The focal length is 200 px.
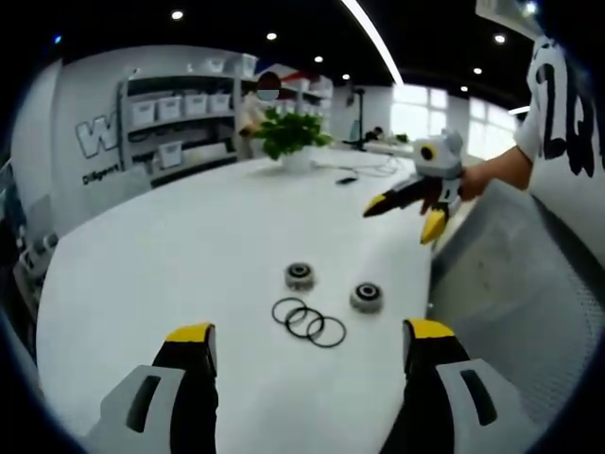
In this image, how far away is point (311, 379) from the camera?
0.514 feet

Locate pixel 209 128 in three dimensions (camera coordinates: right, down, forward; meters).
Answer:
(-1.372, -1.464, 2.318)

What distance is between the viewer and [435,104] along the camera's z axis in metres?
3.361

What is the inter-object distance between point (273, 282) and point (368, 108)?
5.291m

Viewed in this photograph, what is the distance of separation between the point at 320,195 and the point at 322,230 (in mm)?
232

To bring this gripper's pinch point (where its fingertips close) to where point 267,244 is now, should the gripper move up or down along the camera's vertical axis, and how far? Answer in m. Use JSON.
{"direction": "up", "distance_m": 0.036}

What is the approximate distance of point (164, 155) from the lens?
1.707 metres

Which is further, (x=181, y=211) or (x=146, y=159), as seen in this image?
(x=146, y=159)

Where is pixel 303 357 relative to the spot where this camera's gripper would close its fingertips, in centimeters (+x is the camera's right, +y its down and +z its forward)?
(-0.7, 7.0, 6.4)

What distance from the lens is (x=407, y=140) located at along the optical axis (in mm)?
3641

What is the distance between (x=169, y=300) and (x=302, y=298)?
0.198 meters

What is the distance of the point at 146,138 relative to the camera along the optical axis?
5.421 ft

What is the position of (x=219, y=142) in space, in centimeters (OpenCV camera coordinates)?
(-123.9, -127.9, 246.6)

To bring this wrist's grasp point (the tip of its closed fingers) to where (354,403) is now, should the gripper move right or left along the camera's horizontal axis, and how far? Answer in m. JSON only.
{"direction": "right", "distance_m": 0.039}

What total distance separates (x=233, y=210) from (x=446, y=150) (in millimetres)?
509

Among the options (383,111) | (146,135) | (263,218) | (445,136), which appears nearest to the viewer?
(445,136)

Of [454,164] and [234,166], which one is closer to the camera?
[454,164]

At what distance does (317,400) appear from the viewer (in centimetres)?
13.6

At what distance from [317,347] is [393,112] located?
5275 mm

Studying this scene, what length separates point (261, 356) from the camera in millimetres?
179

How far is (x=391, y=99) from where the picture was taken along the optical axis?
3.859 metres

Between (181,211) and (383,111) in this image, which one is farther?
(383,111)

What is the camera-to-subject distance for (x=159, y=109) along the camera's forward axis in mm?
1338

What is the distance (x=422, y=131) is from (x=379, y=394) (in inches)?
203.95

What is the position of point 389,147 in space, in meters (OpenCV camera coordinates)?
(1.523, -1.577, 3.267)

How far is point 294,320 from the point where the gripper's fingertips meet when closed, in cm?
11.9

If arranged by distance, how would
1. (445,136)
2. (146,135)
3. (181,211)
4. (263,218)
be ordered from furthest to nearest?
1. (146,135)
2. (181,211)
3. (263,218)
4. (445,136)
